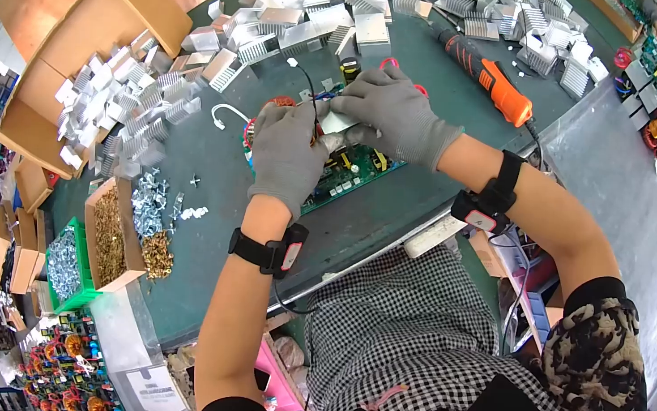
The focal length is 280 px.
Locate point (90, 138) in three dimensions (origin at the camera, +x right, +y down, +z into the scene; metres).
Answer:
(-0.663, -0.180, 0.537)

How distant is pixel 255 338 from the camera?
0.260m

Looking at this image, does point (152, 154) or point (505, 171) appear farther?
point (152, 154)

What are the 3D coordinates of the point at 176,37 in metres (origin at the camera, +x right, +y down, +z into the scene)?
(-0.365, -0.402, 0.496)

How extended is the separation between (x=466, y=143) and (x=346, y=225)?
189 mm

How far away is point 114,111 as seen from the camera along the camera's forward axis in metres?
0.484

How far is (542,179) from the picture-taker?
0.715 feet

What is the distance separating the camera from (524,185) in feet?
0.729

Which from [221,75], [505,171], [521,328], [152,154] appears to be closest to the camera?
[505,171]

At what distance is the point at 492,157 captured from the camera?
0.805 feet

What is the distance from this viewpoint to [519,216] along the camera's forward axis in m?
0.237

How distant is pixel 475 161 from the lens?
0.819 feet

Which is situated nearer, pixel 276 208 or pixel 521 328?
pixel 276 208

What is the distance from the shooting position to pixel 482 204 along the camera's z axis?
27.8 centimetres

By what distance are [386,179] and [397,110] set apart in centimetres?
12.4

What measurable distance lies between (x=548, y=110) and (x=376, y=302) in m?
0.488

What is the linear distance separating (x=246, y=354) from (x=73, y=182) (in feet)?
2.512

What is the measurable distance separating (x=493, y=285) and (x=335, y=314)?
2.681 ft

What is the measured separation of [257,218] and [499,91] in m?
0.379

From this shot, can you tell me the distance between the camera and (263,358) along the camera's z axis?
0.746 m

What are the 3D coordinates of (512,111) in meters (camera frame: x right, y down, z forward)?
(0.271, -0.134, 0.320)

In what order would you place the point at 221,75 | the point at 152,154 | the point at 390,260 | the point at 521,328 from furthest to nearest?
the point at 521,328 > the point at 390,260 > the point at 152,154 > the point at 221,75

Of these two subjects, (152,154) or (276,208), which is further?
(152,154)
